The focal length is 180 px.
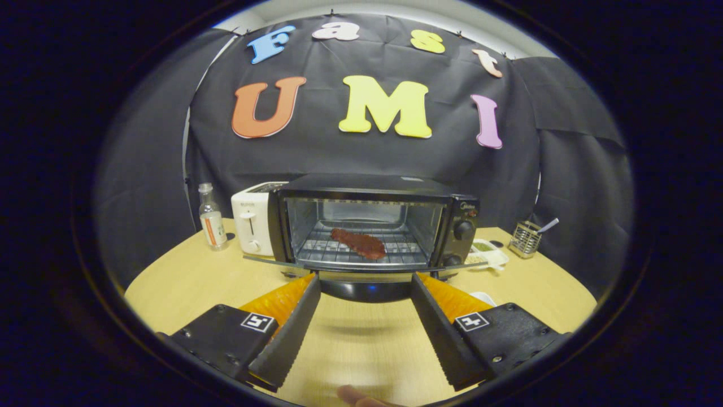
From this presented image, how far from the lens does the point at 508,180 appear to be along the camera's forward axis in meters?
0.68

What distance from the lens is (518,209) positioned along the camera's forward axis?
28.61 inches

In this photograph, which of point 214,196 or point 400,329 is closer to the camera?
point 400,329

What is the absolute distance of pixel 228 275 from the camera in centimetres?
27.3

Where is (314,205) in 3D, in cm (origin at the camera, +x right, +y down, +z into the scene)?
(-13.0, -0.5, 44.2)

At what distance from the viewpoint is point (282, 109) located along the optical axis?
20.62 inches

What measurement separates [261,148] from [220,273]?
0.50 metres

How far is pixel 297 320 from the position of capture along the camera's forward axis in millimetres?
81

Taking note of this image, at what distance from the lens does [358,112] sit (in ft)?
1.87

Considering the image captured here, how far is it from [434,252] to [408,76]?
2.523ft

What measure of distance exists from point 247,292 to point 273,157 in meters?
0.51

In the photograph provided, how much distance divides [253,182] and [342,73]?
23.73 inches

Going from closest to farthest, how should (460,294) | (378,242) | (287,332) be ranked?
(287,332)
(460,294)
(378,242)

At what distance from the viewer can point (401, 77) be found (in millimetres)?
549

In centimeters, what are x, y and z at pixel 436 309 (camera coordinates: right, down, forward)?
(4.2, 6.9, 8.5)

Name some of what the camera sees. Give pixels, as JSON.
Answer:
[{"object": "light wooden table", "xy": [186, 283]}, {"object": "wire rack", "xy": [406, 249]}, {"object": "door handle", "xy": [366, 289]}]

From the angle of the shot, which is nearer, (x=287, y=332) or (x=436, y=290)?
(x=287, y=332)

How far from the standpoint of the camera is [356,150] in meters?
0.60
